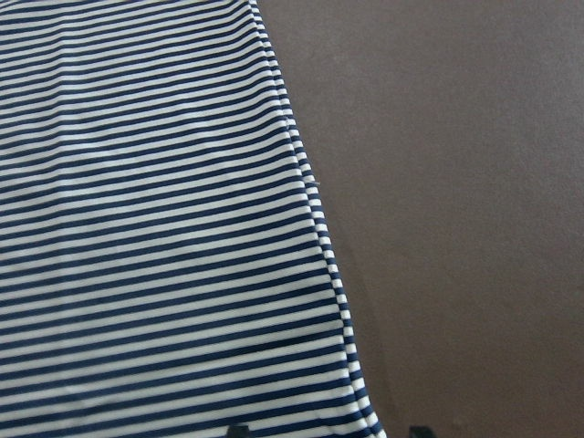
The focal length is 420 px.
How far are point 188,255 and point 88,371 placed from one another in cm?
6.1

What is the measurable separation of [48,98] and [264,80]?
115 mm

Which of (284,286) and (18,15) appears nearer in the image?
(284,286)

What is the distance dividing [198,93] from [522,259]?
17.2 cm

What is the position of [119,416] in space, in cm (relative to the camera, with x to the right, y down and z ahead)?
(-6.9, 7.9, 16.7)

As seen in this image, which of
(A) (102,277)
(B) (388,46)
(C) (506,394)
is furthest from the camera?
(B) (388,46)

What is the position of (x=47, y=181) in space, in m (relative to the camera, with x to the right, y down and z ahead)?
(-0.119, -0.018, 0.204)

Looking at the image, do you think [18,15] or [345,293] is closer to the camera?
[345,293]

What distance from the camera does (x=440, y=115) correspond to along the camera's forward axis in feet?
0.67

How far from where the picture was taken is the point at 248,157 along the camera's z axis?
20.2cm

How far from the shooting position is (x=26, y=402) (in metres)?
0.17

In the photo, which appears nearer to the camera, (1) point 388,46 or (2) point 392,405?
(2) point 392,405

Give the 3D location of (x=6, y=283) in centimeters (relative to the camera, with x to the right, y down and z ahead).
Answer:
(-12.9, 3.0, 18.9)

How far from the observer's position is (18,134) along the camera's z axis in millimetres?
215

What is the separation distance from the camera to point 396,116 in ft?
0.68

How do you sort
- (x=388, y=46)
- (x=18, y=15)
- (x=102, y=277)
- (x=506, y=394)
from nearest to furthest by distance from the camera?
(x=506, y=394)
(x=102, y=277)
(x=388, y=46)
(x=18, y=15)

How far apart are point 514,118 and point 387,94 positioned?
0.200 ft

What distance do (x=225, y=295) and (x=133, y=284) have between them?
0.136 ft

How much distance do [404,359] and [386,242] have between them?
0.160 feet

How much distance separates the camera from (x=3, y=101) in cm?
22.4

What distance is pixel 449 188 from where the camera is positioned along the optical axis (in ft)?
0.63

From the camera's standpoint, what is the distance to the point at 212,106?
8.46 inches

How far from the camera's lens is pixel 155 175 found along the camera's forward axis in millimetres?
203
